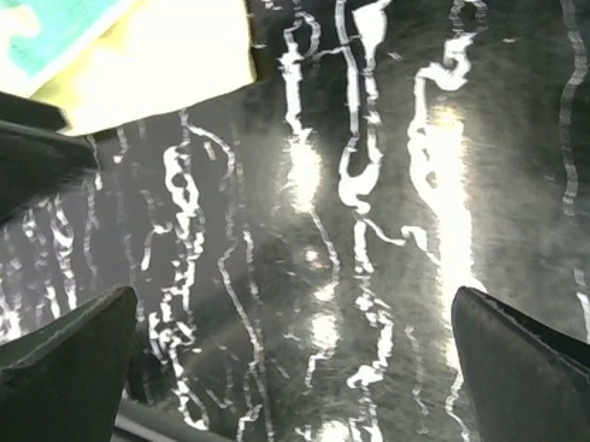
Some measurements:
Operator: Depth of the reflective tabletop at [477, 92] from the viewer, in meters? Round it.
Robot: 0.22
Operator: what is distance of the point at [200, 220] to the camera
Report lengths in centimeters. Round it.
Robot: 35
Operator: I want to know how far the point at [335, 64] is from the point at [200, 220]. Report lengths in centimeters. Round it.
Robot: 14
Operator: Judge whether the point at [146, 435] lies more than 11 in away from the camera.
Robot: Yep.
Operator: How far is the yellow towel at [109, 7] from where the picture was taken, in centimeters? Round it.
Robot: 33
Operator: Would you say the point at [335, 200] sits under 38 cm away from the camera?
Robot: Yep.
